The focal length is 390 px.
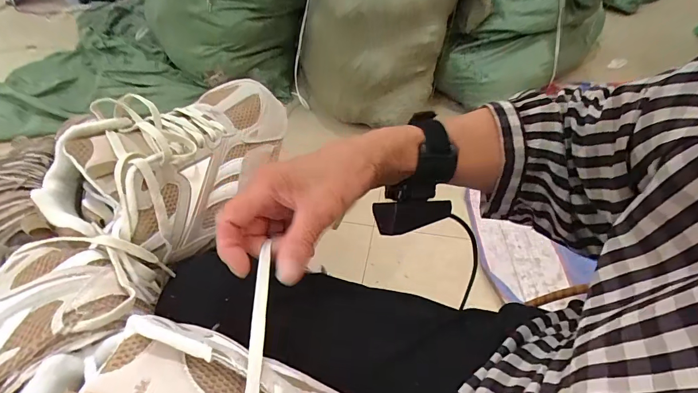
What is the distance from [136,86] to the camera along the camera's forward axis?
4.681 ft

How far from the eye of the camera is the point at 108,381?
8.21 inches

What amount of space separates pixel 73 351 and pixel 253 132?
24.1 cm

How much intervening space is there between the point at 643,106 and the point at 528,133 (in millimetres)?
83

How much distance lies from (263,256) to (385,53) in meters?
0.759

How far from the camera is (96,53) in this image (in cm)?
148.1

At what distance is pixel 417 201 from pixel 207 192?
18.9 centimetres

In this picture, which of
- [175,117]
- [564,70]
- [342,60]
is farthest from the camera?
[342,60]

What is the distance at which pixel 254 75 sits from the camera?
1282 millimetres

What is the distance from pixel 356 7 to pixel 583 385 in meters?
0.896

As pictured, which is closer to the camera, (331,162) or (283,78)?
(331,162)

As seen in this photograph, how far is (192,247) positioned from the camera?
347mm

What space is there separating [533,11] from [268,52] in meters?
0.731

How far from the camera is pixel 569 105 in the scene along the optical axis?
0.319 metres

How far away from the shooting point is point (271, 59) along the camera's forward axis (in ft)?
3.936

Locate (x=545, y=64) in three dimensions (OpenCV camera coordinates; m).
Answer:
(0.534, -0.360, 1.063)

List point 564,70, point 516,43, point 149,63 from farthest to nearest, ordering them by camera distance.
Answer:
point 149,63 > point 564,70 > point 516,43

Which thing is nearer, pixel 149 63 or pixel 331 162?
pixel 331 162

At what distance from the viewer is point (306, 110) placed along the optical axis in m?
1.247

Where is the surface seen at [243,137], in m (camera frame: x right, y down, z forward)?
(-0.107, -0.060, 0.394)

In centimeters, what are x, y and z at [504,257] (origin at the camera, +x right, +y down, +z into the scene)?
(33.7, 13.3, 84.8)

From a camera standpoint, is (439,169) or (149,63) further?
(149,63)

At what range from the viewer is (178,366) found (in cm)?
22.2
